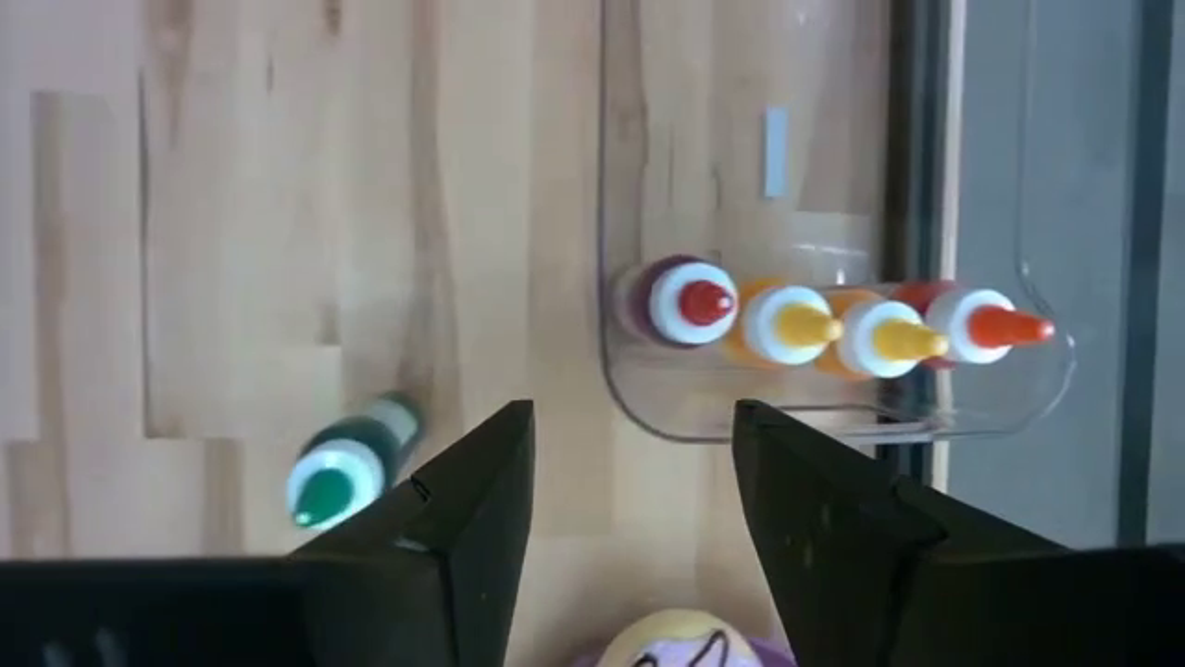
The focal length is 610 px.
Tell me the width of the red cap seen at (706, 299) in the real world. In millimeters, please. 15 millimeters, roughly.
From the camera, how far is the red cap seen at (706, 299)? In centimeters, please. 19.9 centimeters from the camera.
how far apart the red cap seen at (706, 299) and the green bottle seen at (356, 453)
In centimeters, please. roughly 12.7 centimeters
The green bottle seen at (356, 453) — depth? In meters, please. I'd say 0.202 meters.
